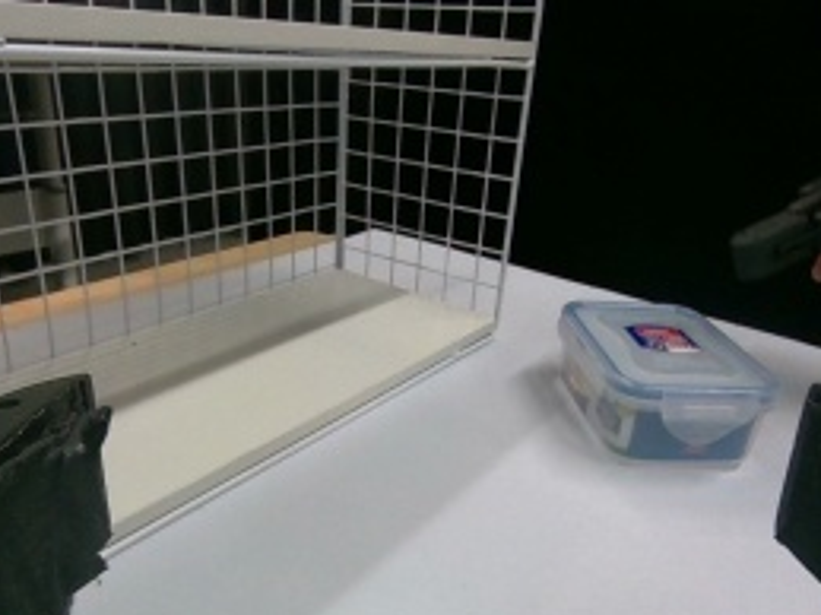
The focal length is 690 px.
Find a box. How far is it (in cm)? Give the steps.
Position in the image: (673, 391)
Endpoints: (567, 374), (775, 393)
Size in pixels = √((775 − 567)² + (393 − 374)²) = 209 px
Physical size ≈ 11.1 cm
Distance = focal length × physical size ÷ size in pixels = 690 × 11.1 ÷ 209 = 36.6 cm
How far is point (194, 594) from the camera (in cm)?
27.1
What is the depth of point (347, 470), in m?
0.351
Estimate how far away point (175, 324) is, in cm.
46.3
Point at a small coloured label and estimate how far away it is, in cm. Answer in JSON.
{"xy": [664, 340], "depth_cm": 39.8}
